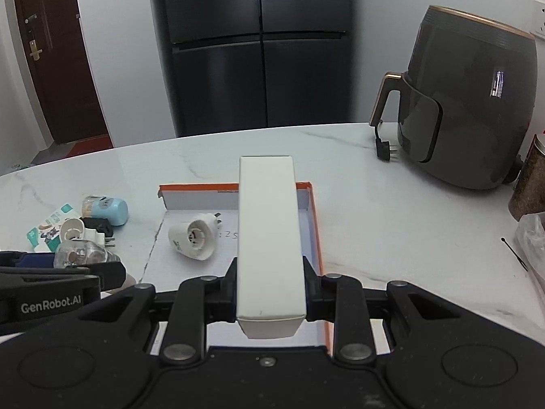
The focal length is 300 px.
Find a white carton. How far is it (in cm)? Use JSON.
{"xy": [268, 232], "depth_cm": 10.8}
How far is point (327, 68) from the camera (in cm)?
133.3
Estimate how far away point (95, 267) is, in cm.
15.6
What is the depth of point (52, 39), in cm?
169.0
